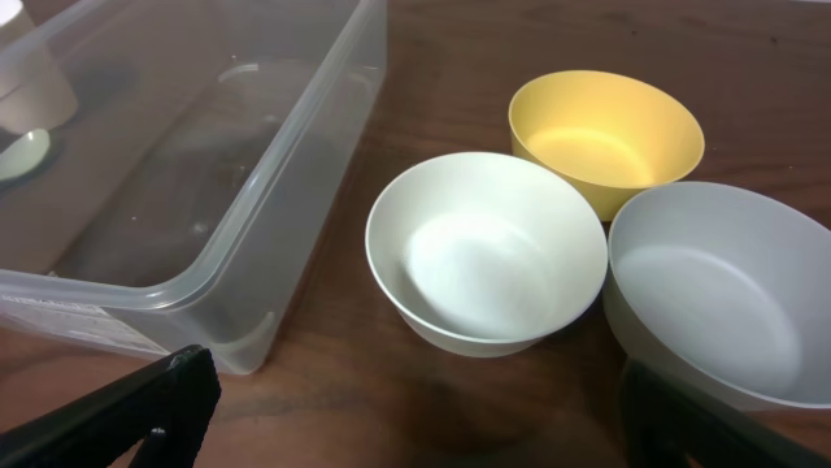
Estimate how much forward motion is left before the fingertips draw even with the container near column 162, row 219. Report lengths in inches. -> approx. 7.4 inches
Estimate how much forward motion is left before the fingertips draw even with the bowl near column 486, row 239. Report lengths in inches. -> approx. 6.5 inches
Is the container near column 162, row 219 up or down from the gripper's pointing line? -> down
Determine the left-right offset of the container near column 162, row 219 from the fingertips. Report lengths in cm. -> left: 17.0 centimetres
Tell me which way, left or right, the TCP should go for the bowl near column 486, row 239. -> right
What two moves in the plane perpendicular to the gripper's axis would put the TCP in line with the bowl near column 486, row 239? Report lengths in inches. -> right: 1.8 inches / down: 1.6 inches
